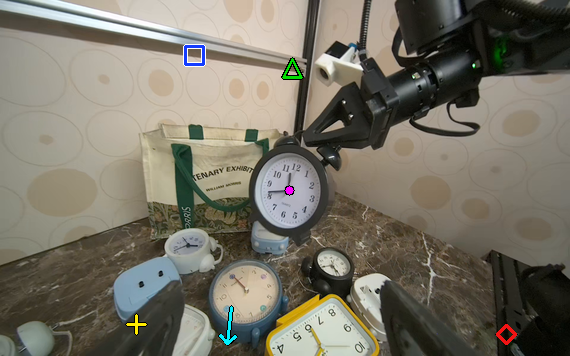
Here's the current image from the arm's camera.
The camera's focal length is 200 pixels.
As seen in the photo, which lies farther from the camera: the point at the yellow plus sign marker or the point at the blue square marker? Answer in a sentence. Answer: Between the point at the blue square marker and the point at the yellow plus sign marker, the one that lies farther from the camera is the point at the blue square marker.
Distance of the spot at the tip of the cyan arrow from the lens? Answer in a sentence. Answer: The spot at the tip of the cyan arrow has a depth from the camera of 30.3 cm.
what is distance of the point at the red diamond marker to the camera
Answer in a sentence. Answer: From the lens, the point at the red diamond marker is about 34.9 cm away.
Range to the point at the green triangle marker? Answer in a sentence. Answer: From the viewpoint of this photo, the point at the green triangle marker is 80.2 cm away.
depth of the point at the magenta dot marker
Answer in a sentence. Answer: The distance between the lens and the point at the magenta dot marker is 24.4 cm.
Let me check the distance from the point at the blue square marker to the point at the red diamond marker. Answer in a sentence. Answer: A string stretched from the point at the blue square marker to the point at the red diamond marker would measure 87.0 cm.
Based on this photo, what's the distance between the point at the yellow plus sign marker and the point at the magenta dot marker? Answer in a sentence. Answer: Going straight from the point at the yellow plus sign marker to the point at the magenta dot marker covers 19.0 cm.
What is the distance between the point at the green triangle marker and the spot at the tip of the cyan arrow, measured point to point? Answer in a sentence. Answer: The 3D distance between the point at the green triangle marker and the spot at the tip of the cyan arrow comes to 82.7 cm.
